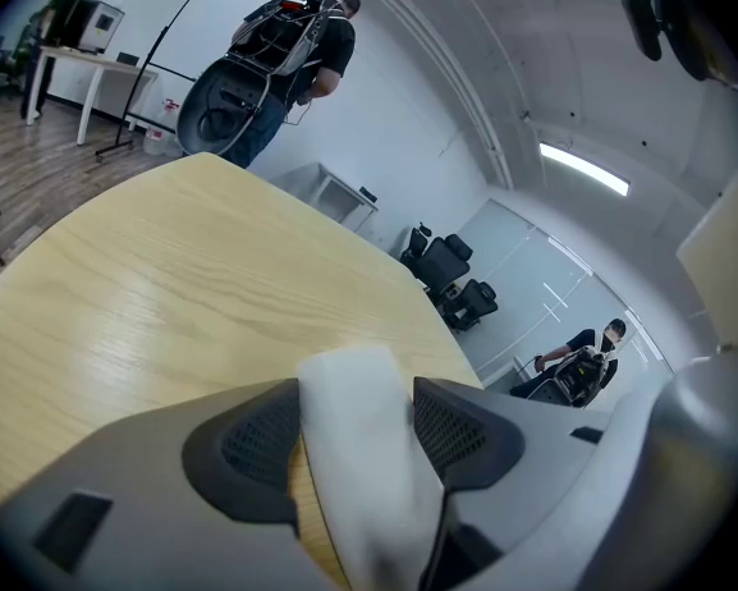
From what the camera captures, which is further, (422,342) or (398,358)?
(422,342)

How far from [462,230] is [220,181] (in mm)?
4320

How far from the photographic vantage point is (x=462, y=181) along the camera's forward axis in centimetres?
321.6

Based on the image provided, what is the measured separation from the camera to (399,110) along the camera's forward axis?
207.7cm

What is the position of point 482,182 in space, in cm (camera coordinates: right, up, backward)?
(240.1, 232.0, -337.3)

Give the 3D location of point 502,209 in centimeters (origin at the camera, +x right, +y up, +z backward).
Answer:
(265.2, 167.1, -323.9)

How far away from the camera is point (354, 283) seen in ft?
0.949

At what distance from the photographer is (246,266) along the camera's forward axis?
161mm

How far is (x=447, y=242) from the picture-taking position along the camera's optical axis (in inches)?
87.12

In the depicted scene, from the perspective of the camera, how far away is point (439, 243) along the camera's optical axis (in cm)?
223.0

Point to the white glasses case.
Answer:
(365, 486)

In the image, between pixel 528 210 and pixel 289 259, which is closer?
pixel 289 259

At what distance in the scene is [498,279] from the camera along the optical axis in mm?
3053

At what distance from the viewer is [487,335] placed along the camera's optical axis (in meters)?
2.942

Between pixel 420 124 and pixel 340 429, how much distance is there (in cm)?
354.3

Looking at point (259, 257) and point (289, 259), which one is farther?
point (289, 259)

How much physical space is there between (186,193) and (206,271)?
13.3cm

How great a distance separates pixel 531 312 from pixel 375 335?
3456 mm
